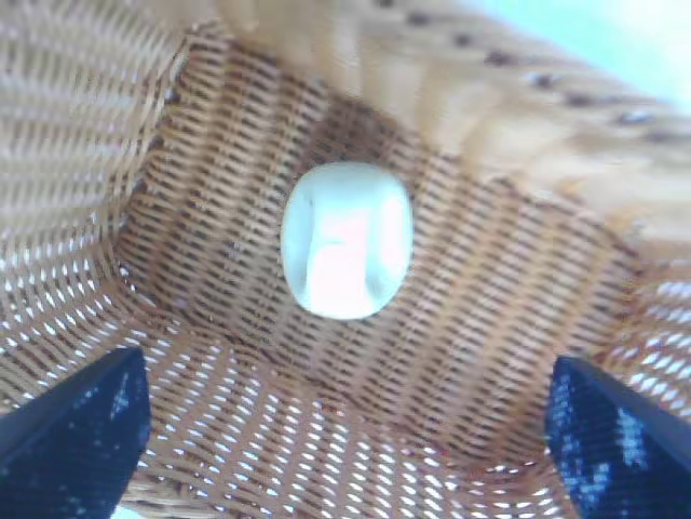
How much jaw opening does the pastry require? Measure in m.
0.055m
